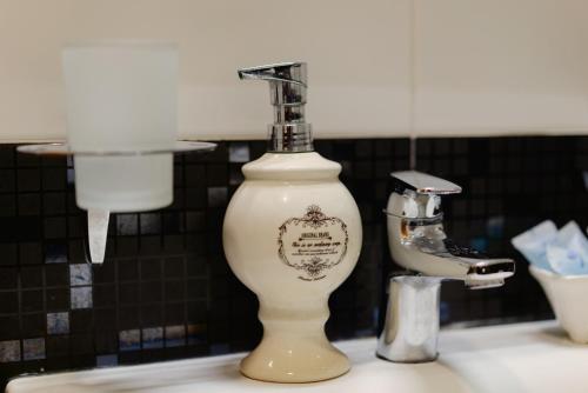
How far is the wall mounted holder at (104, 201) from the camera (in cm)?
54.2
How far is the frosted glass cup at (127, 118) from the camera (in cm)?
53.8
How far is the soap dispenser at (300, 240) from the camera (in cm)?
63.1
